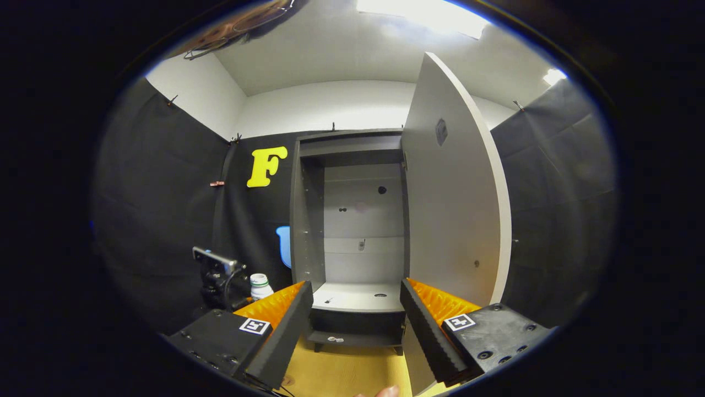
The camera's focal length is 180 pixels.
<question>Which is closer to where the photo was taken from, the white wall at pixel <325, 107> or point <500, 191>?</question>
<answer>point <500, 191></answer>
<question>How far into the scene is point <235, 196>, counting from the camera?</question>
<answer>83.8 centimeters</answer>
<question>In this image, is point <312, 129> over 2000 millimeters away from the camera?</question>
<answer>no</answer>
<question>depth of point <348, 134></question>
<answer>48.0 centimeters</answer>
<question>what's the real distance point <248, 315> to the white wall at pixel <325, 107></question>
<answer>139.5 centimeters</answer>
